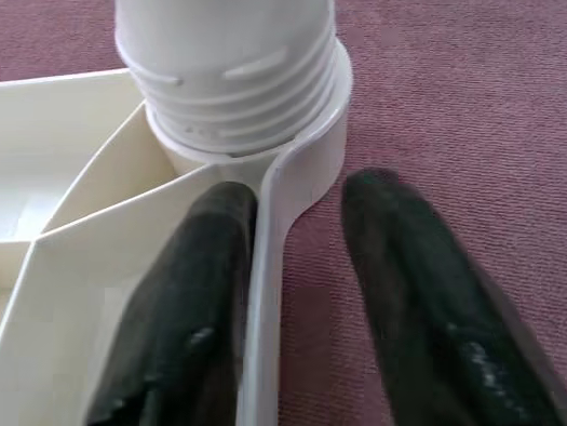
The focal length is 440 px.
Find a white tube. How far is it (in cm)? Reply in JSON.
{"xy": [228, 44], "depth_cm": 8.4}
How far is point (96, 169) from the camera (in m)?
0.129
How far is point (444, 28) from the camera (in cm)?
17.0
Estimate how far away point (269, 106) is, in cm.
9.3
